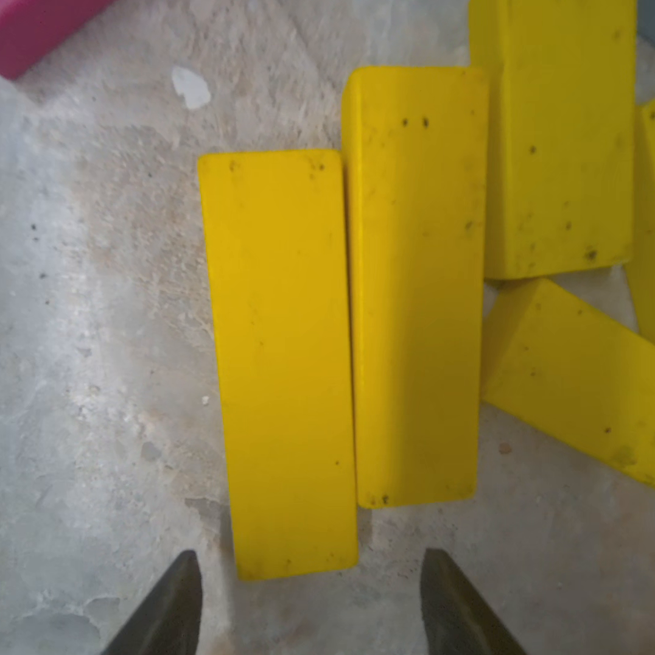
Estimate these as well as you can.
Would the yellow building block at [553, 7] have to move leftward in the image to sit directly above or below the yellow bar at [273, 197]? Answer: Yes
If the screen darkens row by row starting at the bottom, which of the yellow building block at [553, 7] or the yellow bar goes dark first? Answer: The yellow bar
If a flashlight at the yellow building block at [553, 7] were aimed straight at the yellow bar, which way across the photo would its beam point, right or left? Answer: Left
